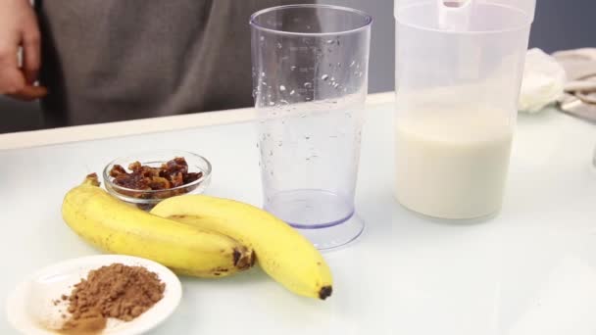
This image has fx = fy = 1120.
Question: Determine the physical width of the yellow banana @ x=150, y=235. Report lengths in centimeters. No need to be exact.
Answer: Probably around 3 centimeters.

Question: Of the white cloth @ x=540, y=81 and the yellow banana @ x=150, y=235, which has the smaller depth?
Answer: Closer: the yellow banana

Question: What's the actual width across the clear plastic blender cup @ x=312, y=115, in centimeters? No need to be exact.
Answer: About 8 centimeters, judging by the image.

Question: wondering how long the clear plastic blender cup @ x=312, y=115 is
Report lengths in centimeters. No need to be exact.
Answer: Roughly 19 centimeters.

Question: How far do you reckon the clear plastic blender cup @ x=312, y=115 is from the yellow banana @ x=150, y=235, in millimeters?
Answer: approx 158 millimeters

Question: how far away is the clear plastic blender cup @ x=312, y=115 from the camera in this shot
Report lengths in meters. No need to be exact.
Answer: 0.87 meters from the camera.

